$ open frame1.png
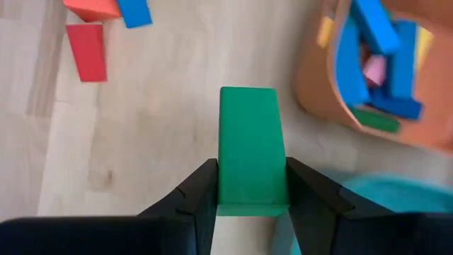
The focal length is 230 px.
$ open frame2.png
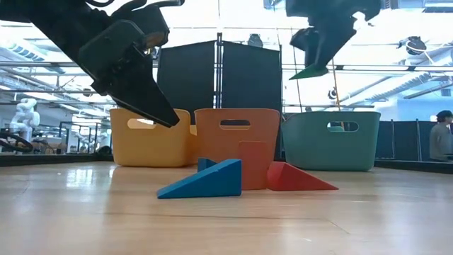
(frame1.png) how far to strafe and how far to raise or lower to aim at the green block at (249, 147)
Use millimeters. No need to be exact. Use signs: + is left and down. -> +1, -12
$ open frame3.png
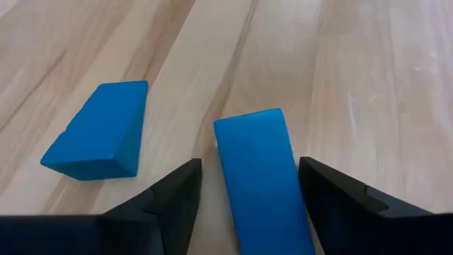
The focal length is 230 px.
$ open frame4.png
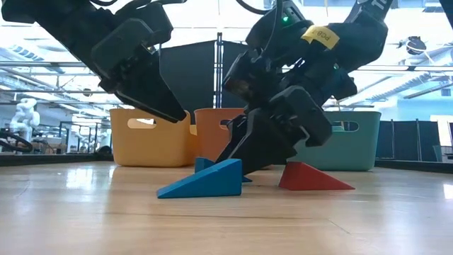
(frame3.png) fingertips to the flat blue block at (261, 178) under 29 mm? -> Yes.
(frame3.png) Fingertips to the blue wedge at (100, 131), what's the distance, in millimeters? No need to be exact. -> 70
